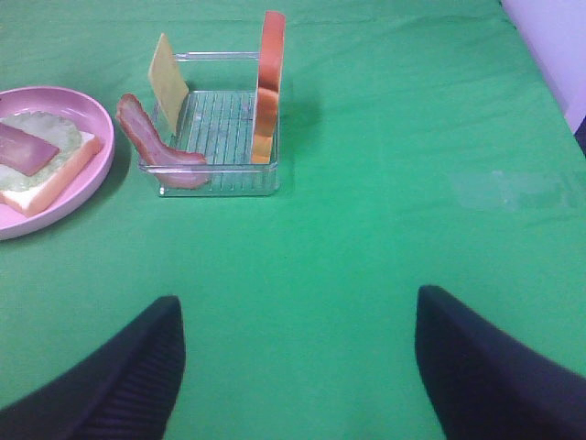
* **camera range to the point at (493,73):** 0.587 m
* **the point at (483,171) camera range:** 0.480 m
* **depth at the point at (575,40):** 0.543 m
